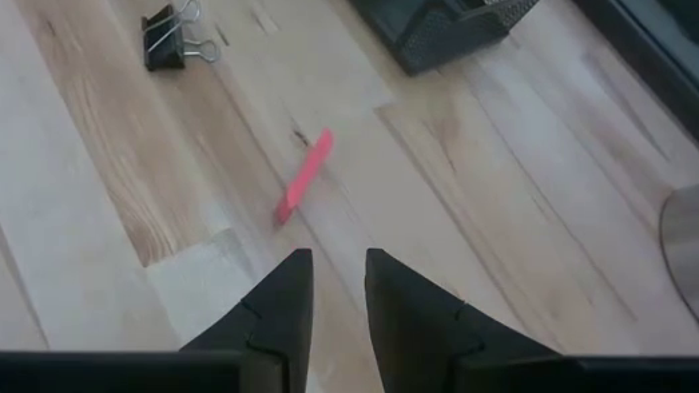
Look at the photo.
Input: How far apart are the jaw tips and the binder clip? Answer in a sentence.
Output: I estimate 17.0 cm.
